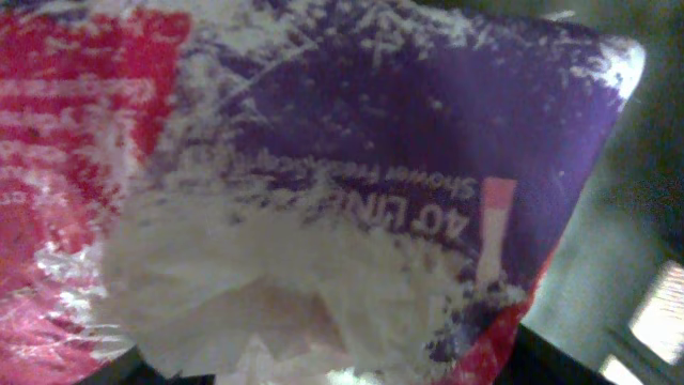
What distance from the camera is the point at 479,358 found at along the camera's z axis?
0.210 feet

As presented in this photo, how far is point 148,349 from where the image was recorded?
60 mm

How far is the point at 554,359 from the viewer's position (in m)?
0.065
